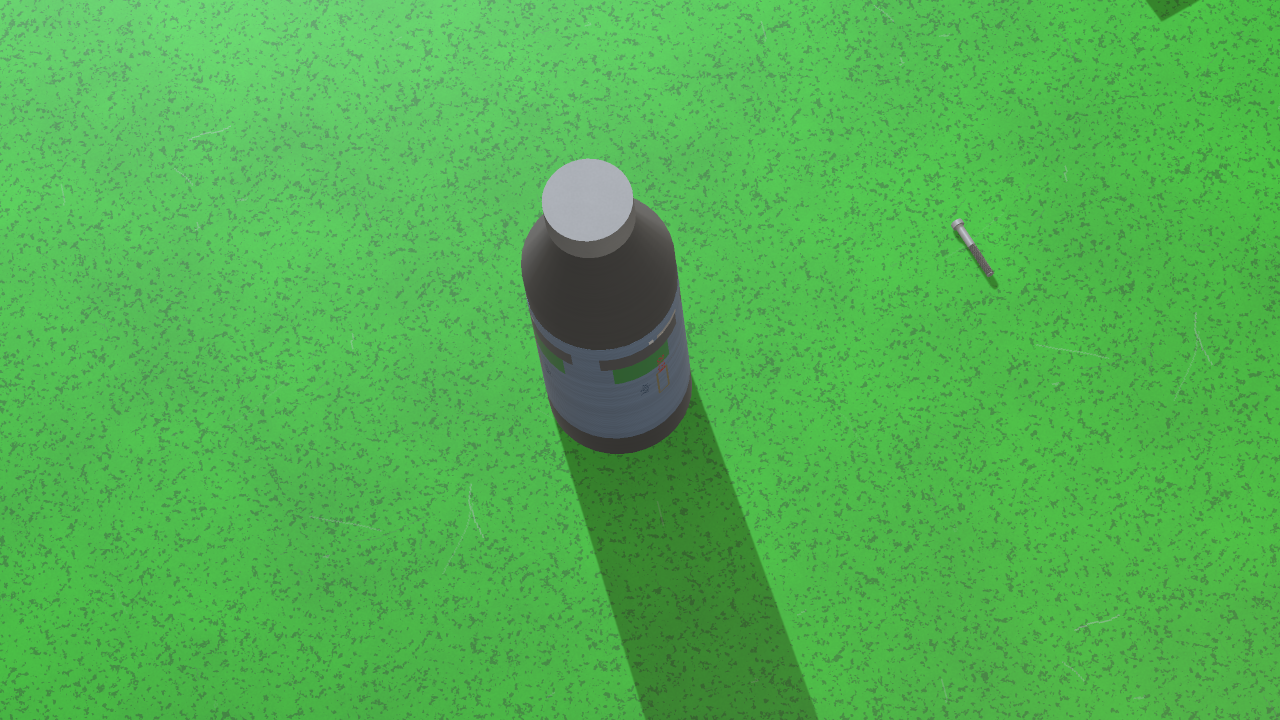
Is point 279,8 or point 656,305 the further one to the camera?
point 279,8

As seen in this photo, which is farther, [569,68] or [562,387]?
[569,68]

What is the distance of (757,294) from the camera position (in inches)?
59.89

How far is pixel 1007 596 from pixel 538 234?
0.217 meters

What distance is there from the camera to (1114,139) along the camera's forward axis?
60.51 inches

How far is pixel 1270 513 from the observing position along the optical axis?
1475 millimetres

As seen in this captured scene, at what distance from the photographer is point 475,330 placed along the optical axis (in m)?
1.523

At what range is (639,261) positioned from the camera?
54.67 inches

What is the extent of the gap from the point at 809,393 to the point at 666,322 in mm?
100

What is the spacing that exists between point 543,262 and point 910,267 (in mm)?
183

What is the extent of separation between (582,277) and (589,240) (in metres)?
0.026

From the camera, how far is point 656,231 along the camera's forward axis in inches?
55.14

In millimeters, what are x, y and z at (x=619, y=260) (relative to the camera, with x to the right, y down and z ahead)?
(-7, -33, 1382)

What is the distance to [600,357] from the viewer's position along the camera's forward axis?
1.420 meters

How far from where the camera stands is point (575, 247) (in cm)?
136.7

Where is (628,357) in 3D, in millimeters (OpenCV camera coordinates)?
(-4, -1, 1424)
